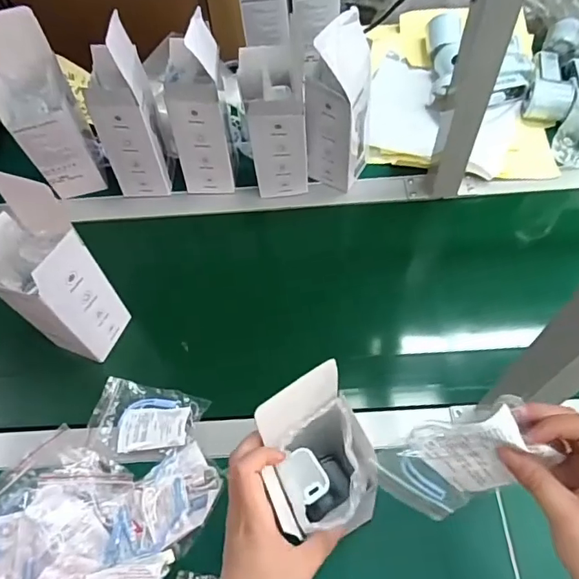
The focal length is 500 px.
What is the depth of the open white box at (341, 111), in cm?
65.5
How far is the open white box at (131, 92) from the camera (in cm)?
66.0
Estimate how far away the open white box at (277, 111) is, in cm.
66.7
